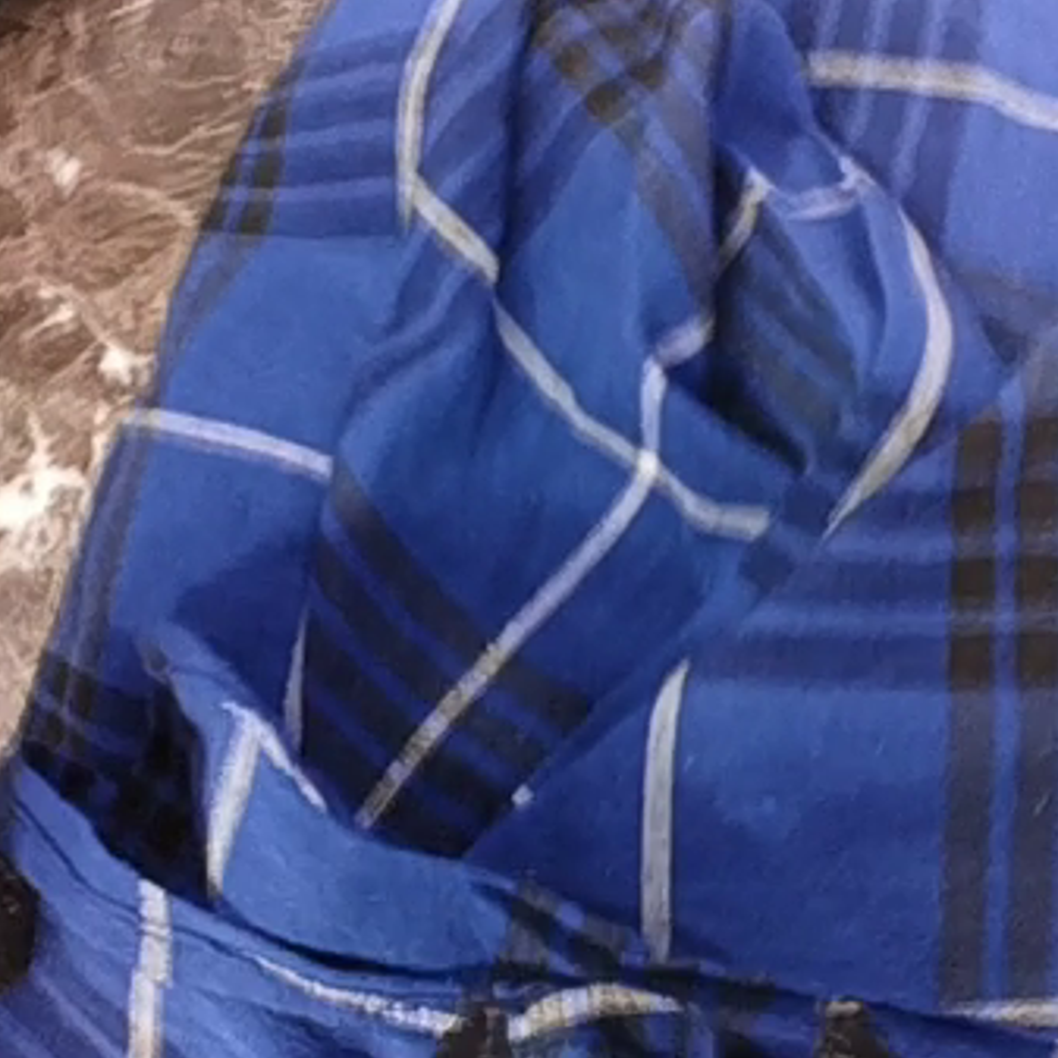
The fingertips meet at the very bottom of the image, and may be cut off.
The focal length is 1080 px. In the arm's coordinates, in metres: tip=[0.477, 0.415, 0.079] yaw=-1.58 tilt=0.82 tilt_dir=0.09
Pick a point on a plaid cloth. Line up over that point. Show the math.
Plaid cloth: at (886, 437)
Spot straight below the gripper: (678, 1027)
Offset right in the image ≈ 0.027 m
Offset up in the image ≈ 0.075 m
Image right, in the arm's axes = (cos(yaw), sin(yaw)) = (cos(-1.58), sin(-1.58)) = (-0.009, -1.000)
Image up, in the arm's axes = (-sin(yaw), cos(yaw)) = (1.000, -0.009)
Move = offset right * image right + offset up * image up = 0.027 * (-0.009, -1.000) + 0.075 * (1.000, -0.009) = (0.075, -0.028) m
New position = tip + move = (0.477, 0.415) + (0.075, -0.028) = (0.552, 0.387) m
Length of the move = sqrt(0.075^2 + (-0.028)^2) = 0.080 m
Already lined up (within 0.02 m)? 0.080 >= 0.02, so no
